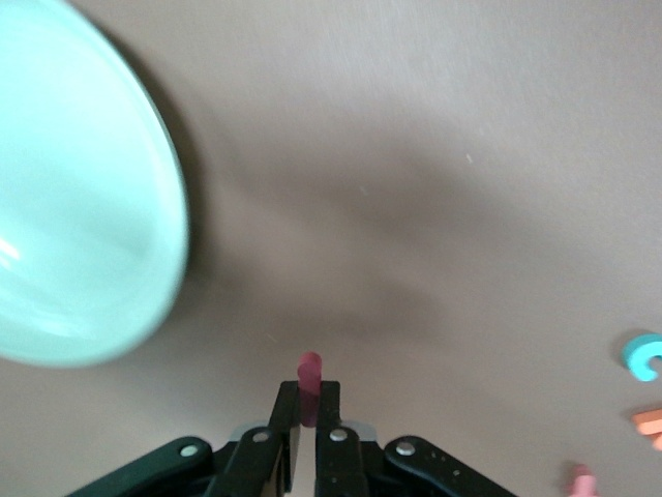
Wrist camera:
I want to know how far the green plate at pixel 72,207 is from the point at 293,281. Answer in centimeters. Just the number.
12.6
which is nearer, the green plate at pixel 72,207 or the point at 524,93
point at 524,93
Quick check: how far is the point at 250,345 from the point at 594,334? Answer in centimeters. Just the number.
19.0
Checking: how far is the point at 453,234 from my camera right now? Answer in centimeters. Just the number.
20.1
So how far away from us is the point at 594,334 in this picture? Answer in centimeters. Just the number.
21.0
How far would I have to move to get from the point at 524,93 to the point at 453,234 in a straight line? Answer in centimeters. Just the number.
7.0
